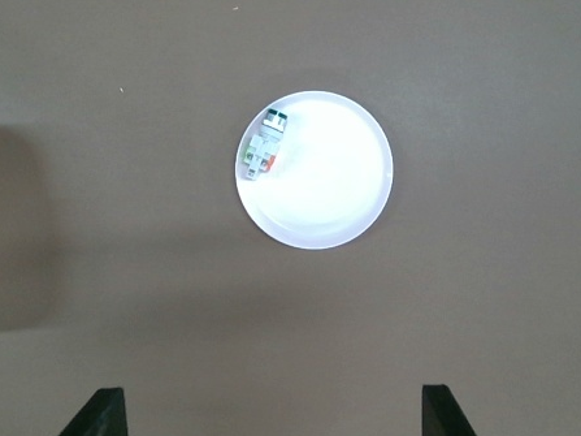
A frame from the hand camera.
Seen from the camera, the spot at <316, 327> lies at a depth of 625 mm.
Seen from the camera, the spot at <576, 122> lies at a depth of 577 mm.
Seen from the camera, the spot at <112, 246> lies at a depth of 631 mm.
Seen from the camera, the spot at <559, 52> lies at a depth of 570 mm.
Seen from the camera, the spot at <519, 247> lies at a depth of 598 mm.
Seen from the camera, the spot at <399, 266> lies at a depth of 610 mm.
